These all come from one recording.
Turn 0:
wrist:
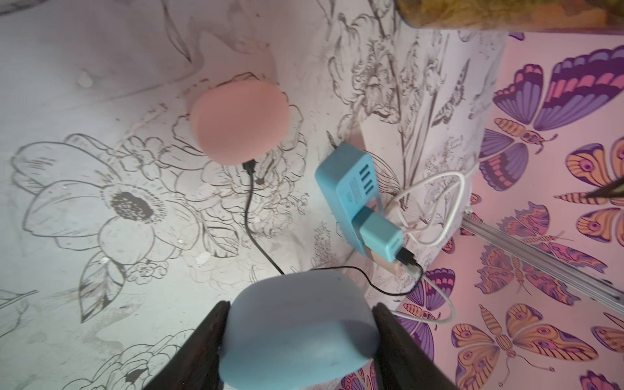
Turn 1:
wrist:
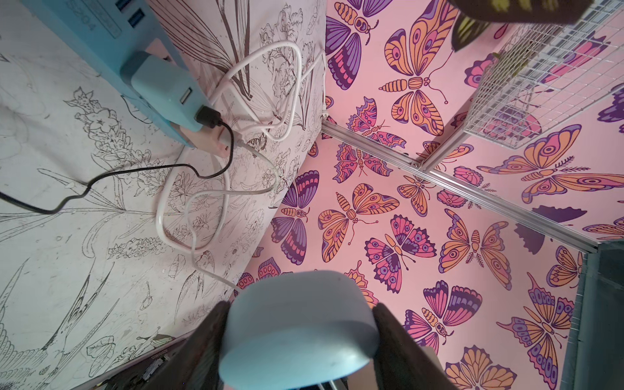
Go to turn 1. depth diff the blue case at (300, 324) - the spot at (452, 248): -64.0 centimeters
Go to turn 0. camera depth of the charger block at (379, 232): 21.4 centimeters
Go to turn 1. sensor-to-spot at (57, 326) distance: 21.8 centimeters
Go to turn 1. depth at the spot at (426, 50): 47.7 centimeters
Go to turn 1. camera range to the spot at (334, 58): 60.6 centimeters
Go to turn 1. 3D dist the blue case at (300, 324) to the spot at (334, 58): 66.5 centimeters
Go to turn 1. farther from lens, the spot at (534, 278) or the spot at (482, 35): the spot at (534, 278)
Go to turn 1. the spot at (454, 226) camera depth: 73.3 centimeters
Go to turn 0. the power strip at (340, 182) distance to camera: 19.6 centimeters
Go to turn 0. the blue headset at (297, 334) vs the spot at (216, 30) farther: the spot at (216, 30)
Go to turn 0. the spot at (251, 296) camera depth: 7.9 centimeters
